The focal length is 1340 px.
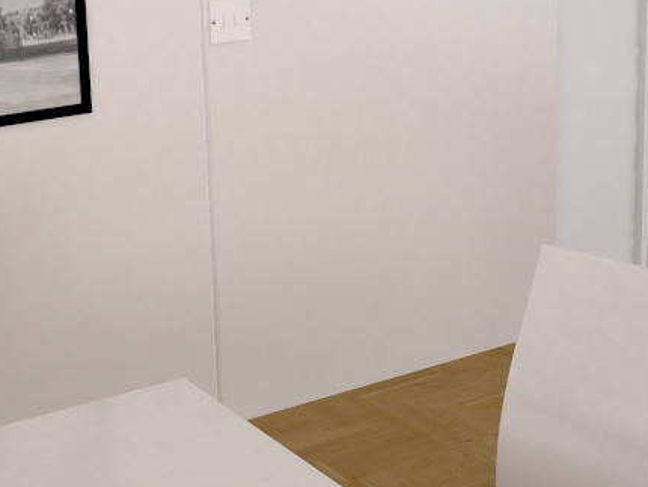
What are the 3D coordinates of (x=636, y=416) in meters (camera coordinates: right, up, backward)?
(0.40, -0.22, -1.80)

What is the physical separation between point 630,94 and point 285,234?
4.68 feet

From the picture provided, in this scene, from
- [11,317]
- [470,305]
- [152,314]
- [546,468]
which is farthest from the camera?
[470,305]

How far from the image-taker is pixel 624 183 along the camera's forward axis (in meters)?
4.39

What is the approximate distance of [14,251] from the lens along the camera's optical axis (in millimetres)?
3047

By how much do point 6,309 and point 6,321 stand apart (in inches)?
1.2

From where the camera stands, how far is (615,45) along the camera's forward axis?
166 inches

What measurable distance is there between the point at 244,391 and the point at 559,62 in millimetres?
1434

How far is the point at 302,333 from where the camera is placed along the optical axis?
11.8ft

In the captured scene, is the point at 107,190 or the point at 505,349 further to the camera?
the point at 505,349

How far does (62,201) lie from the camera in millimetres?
3085

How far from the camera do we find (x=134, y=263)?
10.6ft

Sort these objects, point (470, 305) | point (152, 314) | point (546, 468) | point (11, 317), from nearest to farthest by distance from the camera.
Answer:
1. point (546, 468)
2. point (11, 317)
3. point (152, 314)
4. point (470, 305)

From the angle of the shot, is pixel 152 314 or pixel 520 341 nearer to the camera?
pixel 520 341

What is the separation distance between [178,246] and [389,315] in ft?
2.36

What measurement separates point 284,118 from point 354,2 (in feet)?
1.17

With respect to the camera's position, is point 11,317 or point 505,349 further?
point 505,349

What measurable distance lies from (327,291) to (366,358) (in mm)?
250

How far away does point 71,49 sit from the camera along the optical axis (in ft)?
9.78

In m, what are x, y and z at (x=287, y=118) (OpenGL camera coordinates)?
(-0.09, 0.32, -3.39)

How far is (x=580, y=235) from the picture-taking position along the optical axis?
4.34 m

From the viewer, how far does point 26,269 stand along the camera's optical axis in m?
3.08

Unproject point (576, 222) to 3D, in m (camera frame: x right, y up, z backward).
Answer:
(0.79, 0.07, -4.31)
